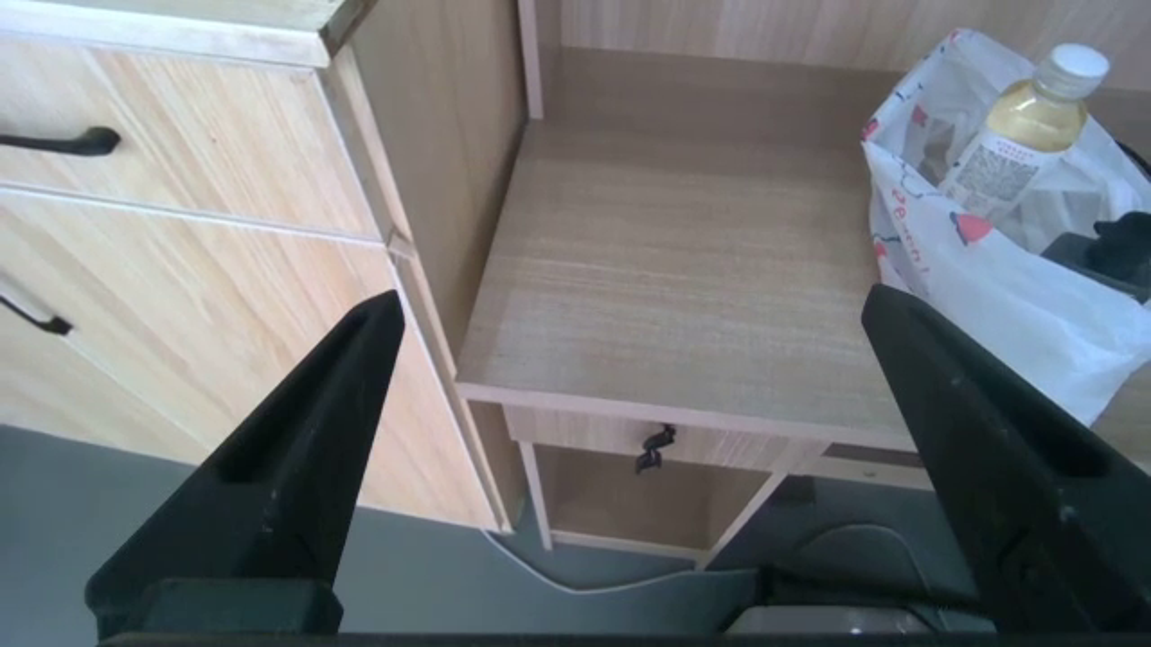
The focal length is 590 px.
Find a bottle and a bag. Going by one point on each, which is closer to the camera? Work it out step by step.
Bottle: at (1036, 119), depth ≈ 41.2 cm
Bag: at (1061, 326), depth ≈ 36.4 cm
Comparison: 36.4 < 41.2
Closer to the camera: bag
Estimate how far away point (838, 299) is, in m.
0.487
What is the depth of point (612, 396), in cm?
43.3
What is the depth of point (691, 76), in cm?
64.9
